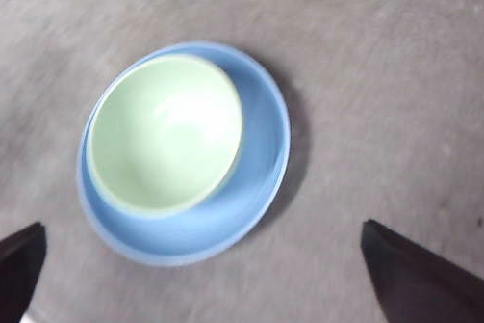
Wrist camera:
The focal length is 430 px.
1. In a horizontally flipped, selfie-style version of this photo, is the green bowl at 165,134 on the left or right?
right
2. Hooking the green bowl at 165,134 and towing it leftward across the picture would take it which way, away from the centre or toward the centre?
away from the centre
